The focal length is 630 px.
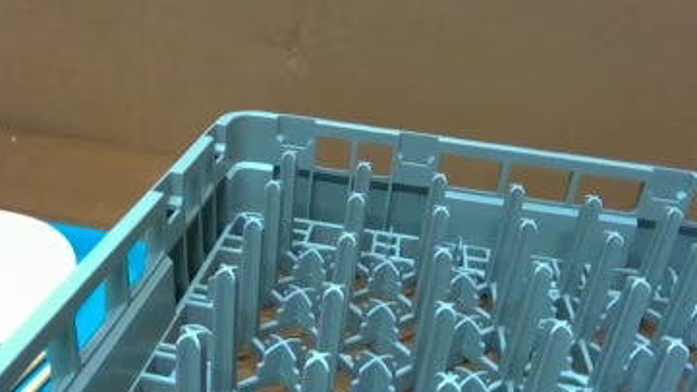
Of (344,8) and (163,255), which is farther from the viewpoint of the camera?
(344,8)

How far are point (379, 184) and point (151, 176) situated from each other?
23.8 cm

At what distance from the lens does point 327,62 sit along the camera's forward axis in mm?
580

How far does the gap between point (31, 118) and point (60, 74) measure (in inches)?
2.64

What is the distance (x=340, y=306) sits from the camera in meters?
0.35

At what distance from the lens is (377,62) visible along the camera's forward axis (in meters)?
0.57

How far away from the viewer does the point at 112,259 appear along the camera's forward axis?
0.935ft

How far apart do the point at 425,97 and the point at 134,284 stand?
34.1 cm

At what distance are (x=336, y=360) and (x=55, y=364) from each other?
161 millimetres

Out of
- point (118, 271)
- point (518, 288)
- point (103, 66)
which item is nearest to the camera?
point (118, 271)

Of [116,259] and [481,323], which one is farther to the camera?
[481,323]

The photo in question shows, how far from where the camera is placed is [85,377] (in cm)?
26.4

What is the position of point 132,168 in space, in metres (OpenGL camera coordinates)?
(-0.213, 0.027, -0.609)

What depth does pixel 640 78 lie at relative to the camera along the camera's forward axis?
53.8cm

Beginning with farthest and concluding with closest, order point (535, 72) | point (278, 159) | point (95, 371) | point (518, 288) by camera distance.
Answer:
point (535, 72) > point (278, 159) > point (518, 288) > point (95, 371)

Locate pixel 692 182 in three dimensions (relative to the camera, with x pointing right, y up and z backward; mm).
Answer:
(248, 10, -463)

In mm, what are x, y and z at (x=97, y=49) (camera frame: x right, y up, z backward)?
(-250, 146, -615)

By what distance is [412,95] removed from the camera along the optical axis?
578mm

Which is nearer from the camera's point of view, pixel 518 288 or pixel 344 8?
pixel 518 288

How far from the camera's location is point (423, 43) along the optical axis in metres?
0.56

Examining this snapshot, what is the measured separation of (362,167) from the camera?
0.43m

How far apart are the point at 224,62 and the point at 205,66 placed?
0.068ft

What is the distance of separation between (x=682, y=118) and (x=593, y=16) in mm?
118
